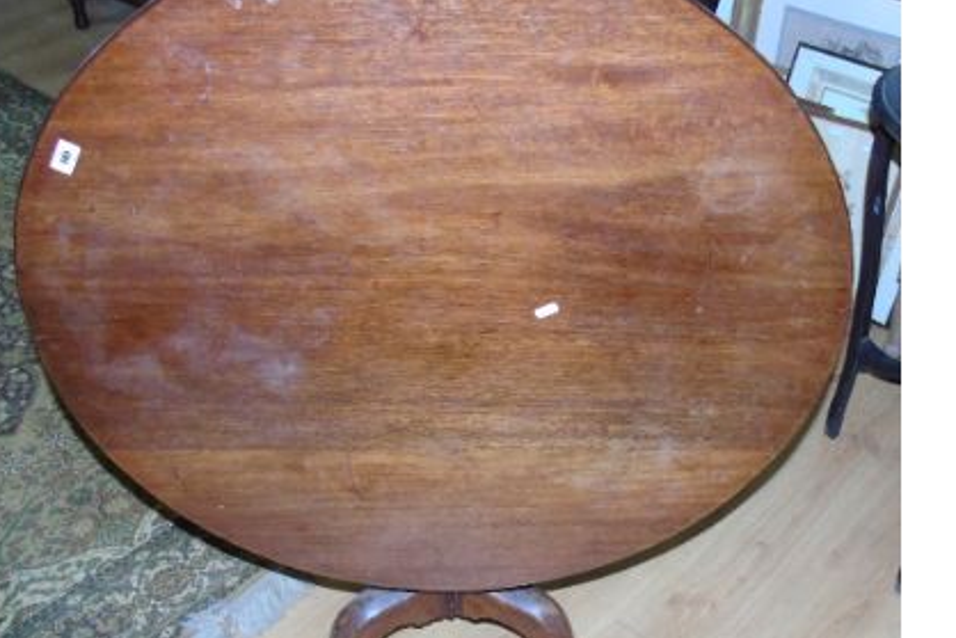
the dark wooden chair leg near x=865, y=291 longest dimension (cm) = 46
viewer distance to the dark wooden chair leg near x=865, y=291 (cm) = 262
